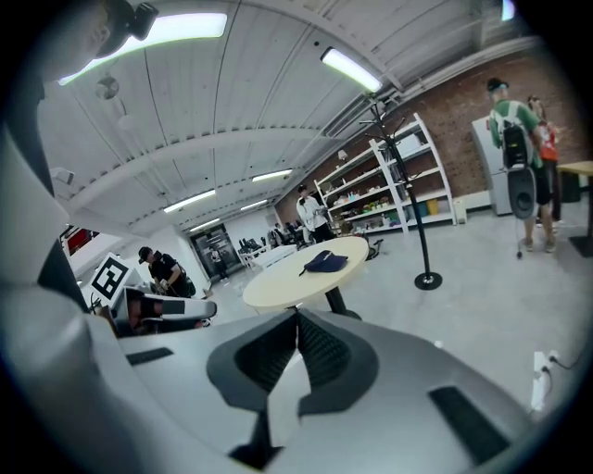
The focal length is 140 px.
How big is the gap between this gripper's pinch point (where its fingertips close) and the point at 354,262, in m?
0.647

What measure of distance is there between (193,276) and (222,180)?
309.8cm

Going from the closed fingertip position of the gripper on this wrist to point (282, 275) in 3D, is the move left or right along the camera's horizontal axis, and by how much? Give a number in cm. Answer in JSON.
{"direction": "left", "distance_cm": 8.9}

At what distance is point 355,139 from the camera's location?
2902 mm

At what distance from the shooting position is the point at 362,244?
859 mm

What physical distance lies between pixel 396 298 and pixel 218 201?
498.3 centimetres

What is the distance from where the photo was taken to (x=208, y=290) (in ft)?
14.741

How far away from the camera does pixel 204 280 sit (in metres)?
4.663

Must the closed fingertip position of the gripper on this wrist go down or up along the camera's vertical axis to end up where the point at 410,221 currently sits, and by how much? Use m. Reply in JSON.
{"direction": "up", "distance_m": 0.387}

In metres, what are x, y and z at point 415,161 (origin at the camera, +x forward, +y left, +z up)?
(2.120, -2.416, 1.559)

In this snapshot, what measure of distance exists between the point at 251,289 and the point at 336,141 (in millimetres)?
4037

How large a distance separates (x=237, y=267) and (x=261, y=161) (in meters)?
3.880

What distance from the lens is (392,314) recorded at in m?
0.971

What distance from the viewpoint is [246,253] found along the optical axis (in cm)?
439.1

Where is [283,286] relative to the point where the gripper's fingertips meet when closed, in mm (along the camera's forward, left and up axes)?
(662, 60, -218)

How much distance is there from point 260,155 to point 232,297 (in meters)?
3.407

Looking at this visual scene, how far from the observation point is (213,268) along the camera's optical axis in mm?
4901

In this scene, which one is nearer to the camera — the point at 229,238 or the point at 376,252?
the point at 376,252

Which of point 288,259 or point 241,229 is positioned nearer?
point 288,259

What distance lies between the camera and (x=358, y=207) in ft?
11.804

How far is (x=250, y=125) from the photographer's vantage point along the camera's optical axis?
1.857m

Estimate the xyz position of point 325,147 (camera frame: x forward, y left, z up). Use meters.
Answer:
(3.631, -0.867, 2.650)

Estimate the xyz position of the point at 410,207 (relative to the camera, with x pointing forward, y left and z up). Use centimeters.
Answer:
(235.3, -230.4, 62.3)

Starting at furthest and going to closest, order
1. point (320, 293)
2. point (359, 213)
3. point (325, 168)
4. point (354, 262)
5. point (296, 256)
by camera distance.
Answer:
1. point (325, 168)
2. point (359, 213)
3. point (296, 256)
4. point (354, 262)
5. point (320, 293)

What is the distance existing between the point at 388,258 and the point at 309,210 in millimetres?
1636

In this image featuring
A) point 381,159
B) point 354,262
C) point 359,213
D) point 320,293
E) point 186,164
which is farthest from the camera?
point 359,213
